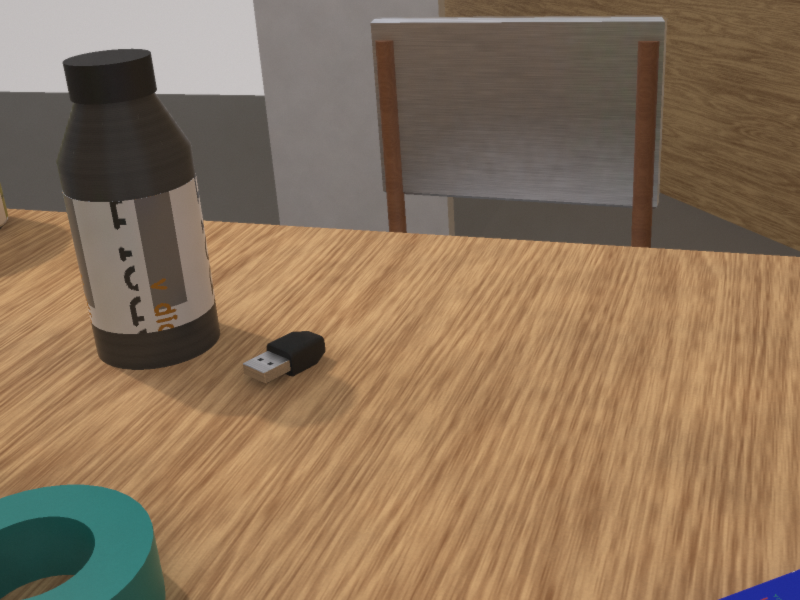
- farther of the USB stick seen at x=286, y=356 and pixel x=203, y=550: The USB stick seen at x=286, y=356.
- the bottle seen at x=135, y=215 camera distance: 34cm.
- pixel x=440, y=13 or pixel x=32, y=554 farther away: Pixel x=440, y=13.
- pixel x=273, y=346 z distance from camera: 36cm.
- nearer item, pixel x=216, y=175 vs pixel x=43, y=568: Pixel x=43, y=568.
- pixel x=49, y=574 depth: 26cm.
